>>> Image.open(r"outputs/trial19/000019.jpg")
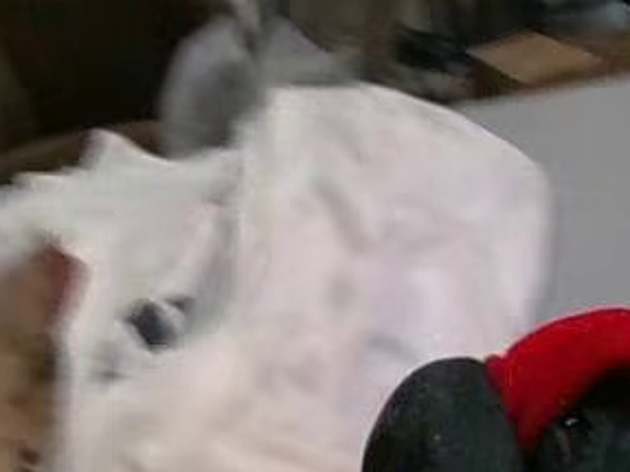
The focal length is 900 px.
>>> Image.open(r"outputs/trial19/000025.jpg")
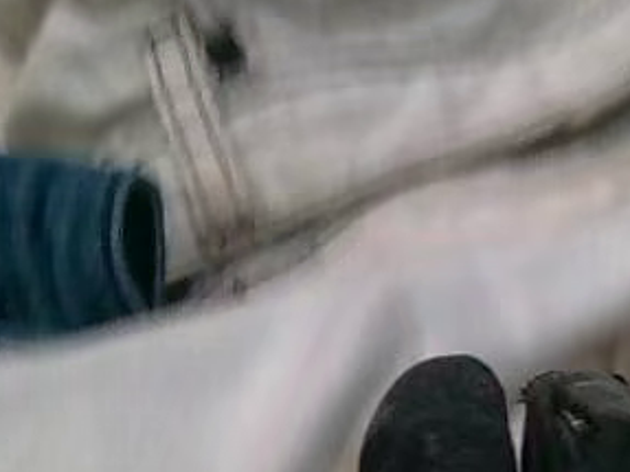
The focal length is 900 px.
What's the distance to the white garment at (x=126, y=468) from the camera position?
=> about 0.106 m
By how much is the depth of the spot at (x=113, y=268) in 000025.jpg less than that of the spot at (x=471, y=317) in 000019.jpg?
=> 0.230 m
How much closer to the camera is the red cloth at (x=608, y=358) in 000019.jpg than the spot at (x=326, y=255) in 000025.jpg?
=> 0.114 m
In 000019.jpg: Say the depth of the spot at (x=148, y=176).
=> about 0.703 m
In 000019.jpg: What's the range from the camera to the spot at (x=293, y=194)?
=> about 0.594 m
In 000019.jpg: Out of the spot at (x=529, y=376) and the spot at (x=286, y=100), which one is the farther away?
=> the spot at (x=286, y=100)
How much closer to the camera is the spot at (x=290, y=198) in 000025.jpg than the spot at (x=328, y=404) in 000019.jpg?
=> 0.127 m
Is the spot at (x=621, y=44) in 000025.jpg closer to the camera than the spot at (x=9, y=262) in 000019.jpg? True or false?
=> true
